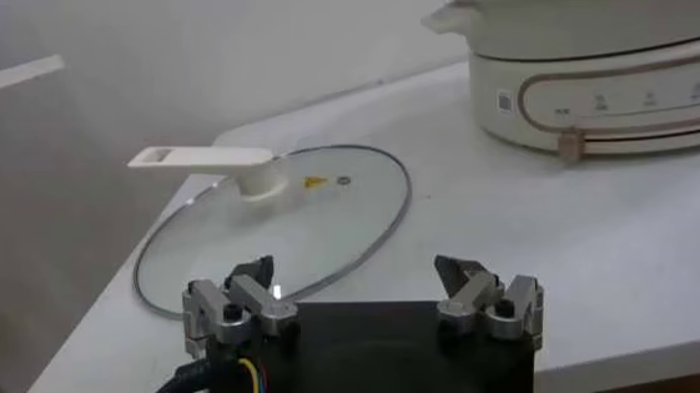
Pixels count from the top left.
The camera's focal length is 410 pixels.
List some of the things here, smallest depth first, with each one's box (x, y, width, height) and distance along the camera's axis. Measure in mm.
1. white handle: [422, 4, 61, 33]; 366 mm
2. glass pot lid: [134, 145, 278, 173]; 402 mm
3. white handle: [129, 147, 159, 54]; 409 mm

